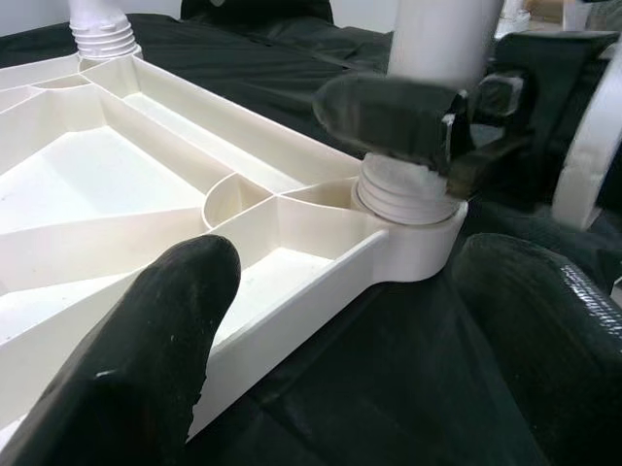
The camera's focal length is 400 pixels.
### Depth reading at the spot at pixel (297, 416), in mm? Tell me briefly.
That's 154 mm.

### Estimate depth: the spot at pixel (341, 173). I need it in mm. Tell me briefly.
It's about 231 mm away.

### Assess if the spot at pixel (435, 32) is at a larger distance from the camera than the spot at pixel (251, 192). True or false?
false

